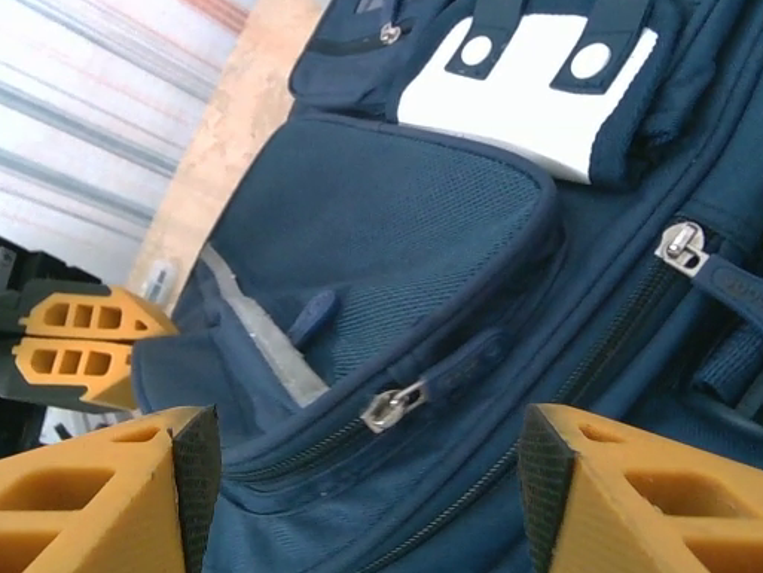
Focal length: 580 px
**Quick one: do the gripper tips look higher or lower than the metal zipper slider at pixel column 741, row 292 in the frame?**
lower

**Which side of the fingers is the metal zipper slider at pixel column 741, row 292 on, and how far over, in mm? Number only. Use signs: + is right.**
+89

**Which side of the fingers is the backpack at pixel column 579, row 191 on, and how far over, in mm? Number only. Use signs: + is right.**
+64

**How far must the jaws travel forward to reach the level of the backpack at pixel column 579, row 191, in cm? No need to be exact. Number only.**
10

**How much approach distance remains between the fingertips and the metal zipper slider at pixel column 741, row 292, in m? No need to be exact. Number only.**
0.05

